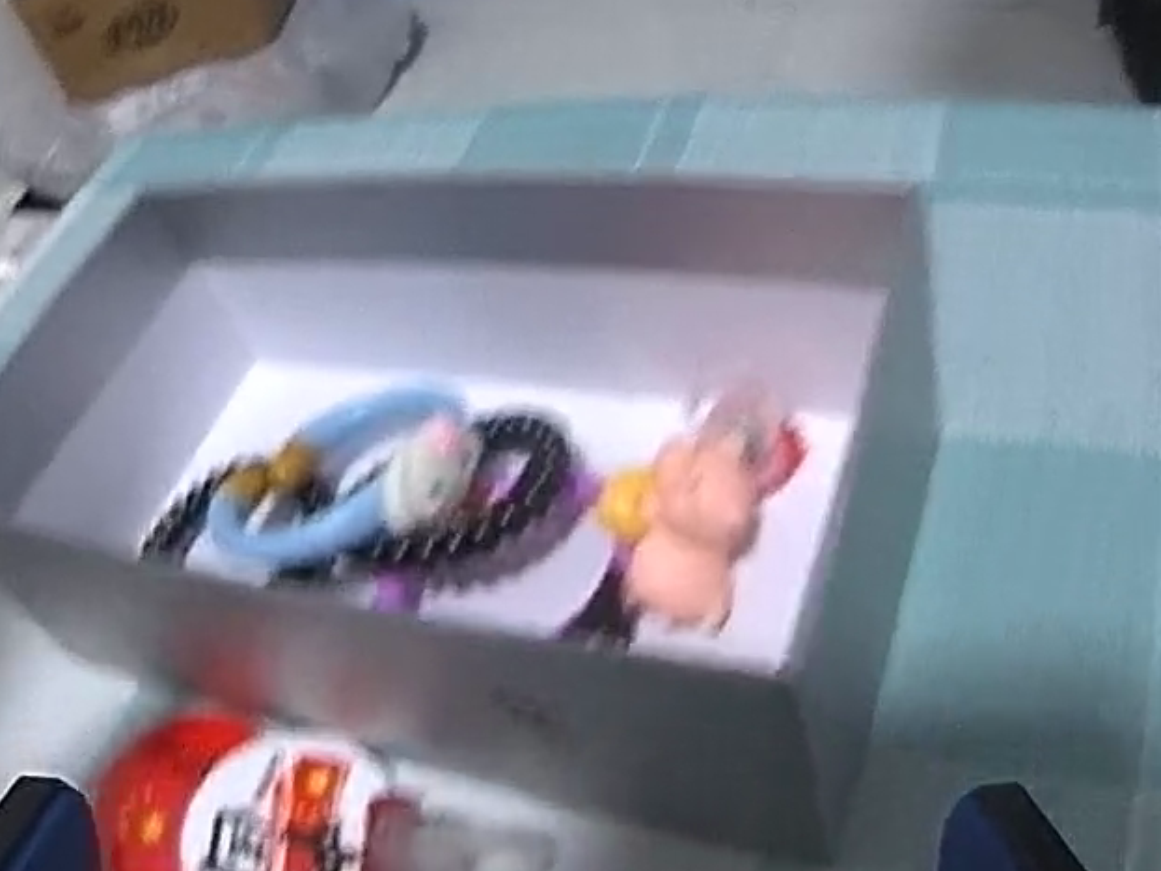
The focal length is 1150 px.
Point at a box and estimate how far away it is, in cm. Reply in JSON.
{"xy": [220, 317], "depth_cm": 28.9}
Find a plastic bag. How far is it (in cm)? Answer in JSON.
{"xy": [345, 40], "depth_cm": 116.2}
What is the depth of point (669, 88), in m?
1.080
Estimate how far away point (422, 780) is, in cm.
20.9
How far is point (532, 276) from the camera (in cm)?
23.6
